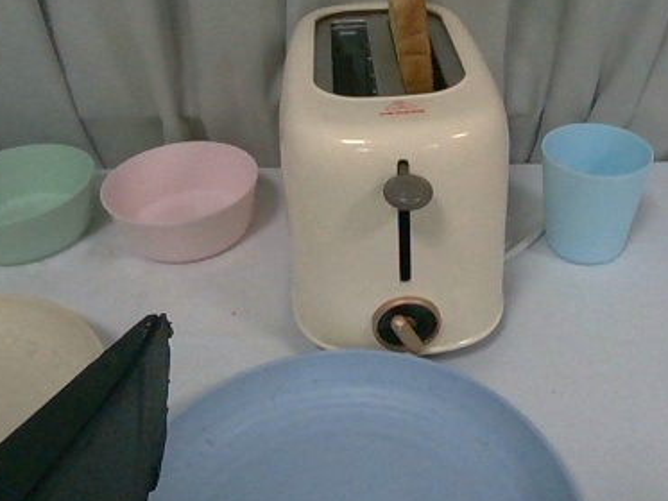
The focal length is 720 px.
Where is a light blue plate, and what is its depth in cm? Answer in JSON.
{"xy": [344, 464], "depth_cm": 37.8}
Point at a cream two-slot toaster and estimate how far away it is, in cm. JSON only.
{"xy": [396, 178], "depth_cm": 35.8}
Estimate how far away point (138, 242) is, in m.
0.530
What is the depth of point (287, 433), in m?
0.396
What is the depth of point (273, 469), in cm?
37.6
